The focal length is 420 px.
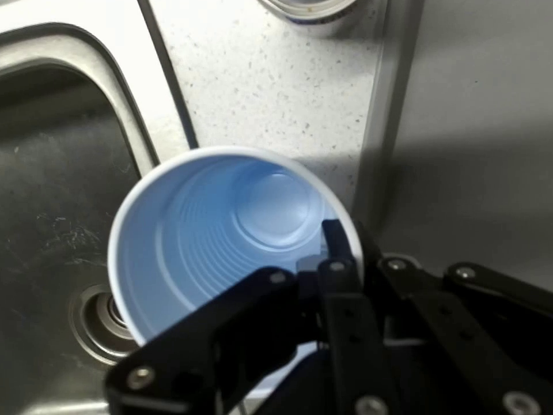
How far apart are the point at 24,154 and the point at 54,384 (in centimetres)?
31.0

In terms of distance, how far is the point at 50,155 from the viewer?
442 millimetres

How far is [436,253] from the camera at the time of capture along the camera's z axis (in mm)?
280

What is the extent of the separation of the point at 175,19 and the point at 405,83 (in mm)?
144

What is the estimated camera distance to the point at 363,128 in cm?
26.2

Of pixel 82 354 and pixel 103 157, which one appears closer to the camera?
pixel 103 157

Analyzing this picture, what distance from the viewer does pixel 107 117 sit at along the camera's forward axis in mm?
405

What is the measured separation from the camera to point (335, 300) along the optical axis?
10.4 cm

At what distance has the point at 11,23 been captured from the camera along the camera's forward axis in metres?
0.27

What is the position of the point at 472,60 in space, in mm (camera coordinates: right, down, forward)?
(110, -83, 238)

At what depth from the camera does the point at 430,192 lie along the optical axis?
0.875 ft

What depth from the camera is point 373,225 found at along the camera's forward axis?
27.4 cm

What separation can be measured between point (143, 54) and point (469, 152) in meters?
0.21

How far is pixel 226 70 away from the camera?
26.2 centimetres

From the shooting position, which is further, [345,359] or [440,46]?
[440,46]

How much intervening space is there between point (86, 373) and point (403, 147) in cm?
49.7

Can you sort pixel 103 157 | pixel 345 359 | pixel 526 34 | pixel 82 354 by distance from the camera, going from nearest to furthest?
1. pixel 345 359
2. pixel 526 34
3. pixel 103 157
4. pixel 82 354

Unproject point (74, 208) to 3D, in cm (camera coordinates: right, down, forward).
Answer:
(-22.5, 0.1, 46.2)

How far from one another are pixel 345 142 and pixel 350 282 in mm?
162

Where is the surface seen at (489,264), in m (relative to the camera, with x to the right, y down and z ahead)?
(0.138, 0.037, 0.277)

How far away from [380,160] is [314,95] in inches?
2.22

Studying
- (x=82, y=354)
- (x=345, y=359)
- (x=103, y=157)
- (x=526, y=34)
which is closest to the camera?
(x=345, y=359)

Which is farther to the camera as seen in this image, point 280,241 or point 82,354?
point 82,354
